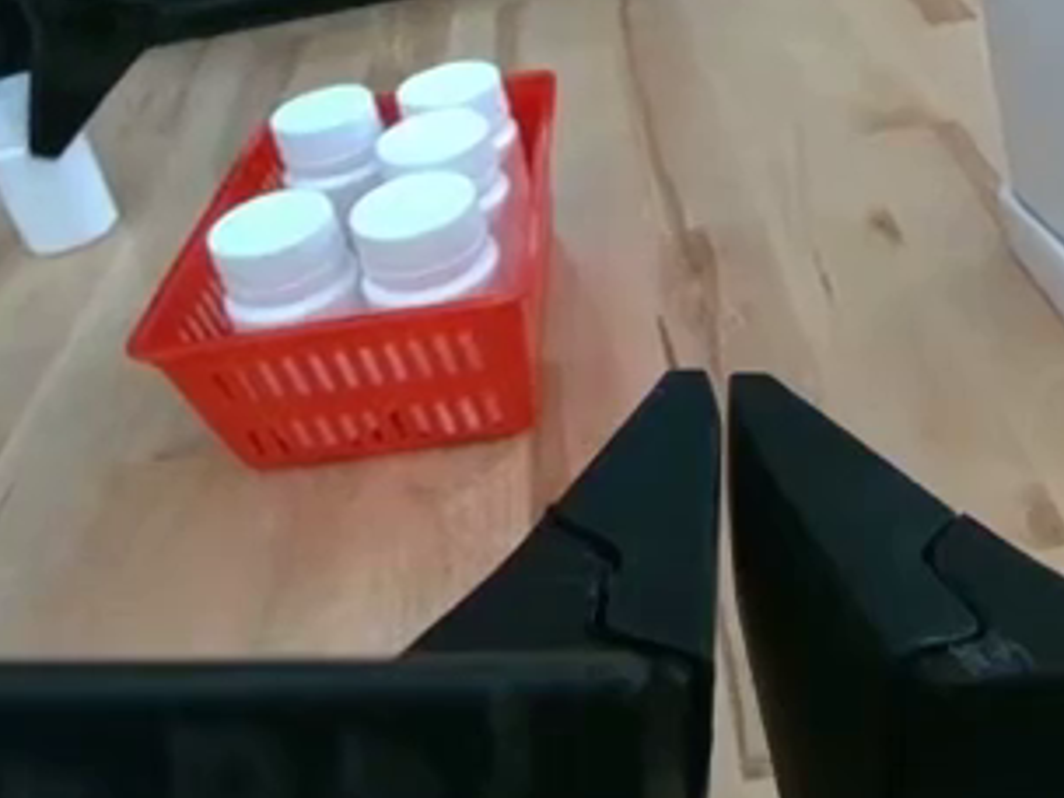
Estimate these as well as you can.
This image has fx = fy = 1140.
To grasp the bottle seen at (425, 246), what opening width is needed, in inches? 1.4
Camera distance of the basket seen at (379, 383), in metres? 0.315
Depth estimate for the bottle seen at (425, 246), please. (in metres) 0.302
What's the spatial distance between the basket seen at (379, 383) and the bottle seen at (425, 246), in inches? 1.7
